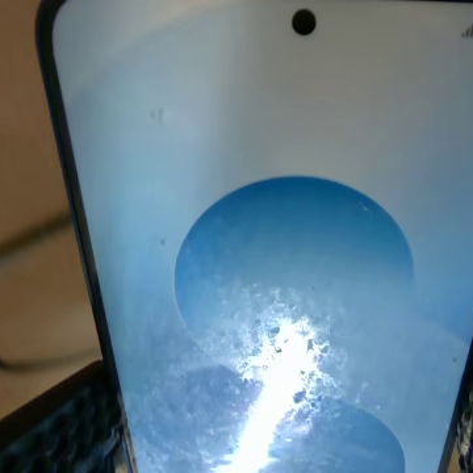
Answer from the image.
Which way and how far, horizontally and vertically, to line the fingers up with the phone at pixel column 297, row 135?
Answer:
0.001 m right, 0.056 m up
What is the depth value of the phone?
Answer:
0.069 m
